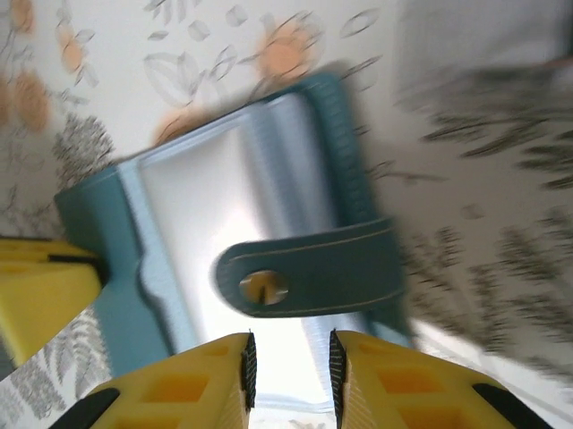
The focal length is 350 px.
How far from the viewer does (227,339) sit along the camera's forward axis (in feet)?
0.274

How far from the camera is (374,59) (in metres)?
0.091

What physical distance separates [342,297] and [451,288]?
3.1 centimetres

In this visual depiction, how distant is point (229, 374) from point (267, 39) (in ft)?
0.299

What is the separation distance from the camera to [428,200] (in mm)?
93

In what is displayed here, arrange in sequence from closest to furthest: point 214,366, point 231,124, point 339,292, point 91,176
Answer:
1. point 214,366
2. point 339,292
3. point 231,124
4. point 91,176

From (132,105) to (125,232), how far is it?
5.5cm

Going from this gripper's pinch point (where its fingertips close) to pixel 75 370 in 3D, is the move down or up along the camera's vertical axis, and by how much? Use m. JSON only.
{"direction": "down", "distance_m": 0.061}

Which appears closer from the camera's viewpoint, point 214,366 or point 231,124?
point 214,366

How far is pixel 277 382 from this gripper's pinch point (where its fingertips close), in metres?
0.050

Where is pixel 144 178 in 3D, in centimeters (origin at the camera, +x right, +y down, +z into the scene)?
(-5.9, -1.5, 14.2)

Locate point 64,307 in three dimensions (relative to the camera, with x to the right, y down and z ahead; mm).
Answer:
(-92, 38, 141)

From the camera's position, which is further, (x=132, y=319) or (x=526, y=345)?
(x=132, y=319)

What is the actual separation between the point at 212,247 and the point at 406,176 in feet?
0.239

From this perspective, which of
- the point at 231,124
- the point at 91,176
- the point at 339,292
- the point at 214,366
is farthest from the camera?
the point at 91,176

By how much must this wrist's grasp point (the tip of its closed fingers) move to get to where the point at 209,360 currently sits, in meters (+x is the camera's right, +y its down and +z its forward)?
(-0.018, -0.005, -0.020)

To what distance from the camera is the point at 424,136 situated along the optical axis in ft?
0.294

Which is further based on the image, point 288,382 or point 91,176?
point 91,176

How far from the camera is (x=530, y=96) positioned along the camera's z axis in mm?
77

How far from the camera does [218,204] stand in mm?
122

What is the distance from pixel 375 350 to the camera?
0.076 meters

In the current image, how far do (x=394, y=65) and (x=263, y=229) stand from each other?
6.2 cm

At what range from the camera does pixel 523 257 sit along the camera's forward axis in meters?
0.085

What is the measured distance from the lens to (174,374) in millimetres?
69

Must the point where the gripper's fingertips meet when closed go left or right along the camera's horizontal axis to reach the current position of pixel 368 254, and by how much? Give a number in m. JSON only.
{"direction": "right", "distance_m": 0.019}

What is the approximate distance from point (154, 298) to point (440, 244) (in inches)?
4.79

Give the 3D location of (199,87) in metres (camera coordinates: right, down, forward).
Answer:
(-0.031, -0.044, 0.120)
